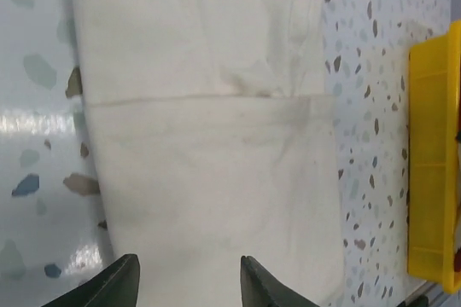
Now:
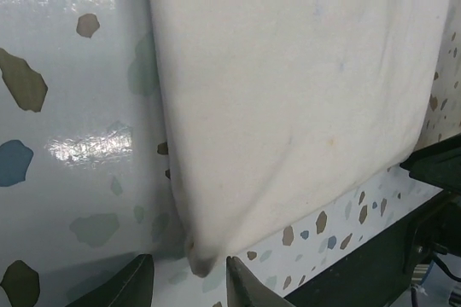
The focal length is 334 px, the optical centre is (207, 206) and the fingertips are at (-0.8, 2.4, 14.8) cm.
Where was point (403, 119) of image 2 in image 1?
[322, 275]
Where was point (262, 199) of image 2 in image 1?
out of view
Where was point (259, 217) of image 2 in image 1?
out of view
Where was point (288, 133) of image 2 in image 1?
out of view
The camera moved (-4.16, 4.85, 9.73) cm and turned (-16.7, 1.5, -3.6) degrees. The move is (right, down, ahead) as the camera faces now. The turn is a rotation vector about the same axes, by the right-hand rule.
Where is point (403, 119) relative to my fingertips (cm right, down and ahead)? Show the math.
In image 1: (322, 275)
Lens distortion: small
Without the rotation = (322, 275) rotated by (16.7, -1.5, 3.6) degrees = (309, 183)
Parallax in x = 309 - 403 = -94 px
Pixels from centre = 309 - 207 = 102 px
Depth = (focal length * move right - pixels from centre * move ahead) / parallax = (334 * (-4.16) - 102 * 9.73) / (-94) = (-1389.44 - 992.46) / (-94) = -2381.9 / (-94) = 25.3 cm
Right of the camera ≈ 15.1 cm
Down from the camera ≈ -6.7 cm
Offset = (right, down, depth) - fingertips = (15.1, -6.7, 25.3) - (-0.8, 2.4, 14.8) = (15.9, -9.1, 10.5) cm
Is that point where the fingertips would close? no
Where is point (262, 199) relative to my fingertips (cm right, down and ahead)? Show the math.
In image 1: out of view, so can't triangulate
Depth by eye ≈ 16.8 cm
Right of the camera = (x - centre x) * depth / focal length = (262 - 207) * 16.8 / 334 = 2.8 cm
Down from the camera = (y - centre y) * depth / focal length = (199 - 206) * 16.8 / 334 = -0.4 cm
Offset = (right, down, depth) - fingertips = (2.8, -0.4, 16.8) - (-0.8, 2.4, 14.8) = (3.6, -2.8, 2.0) cm
Is that point where the fingertips would close? no
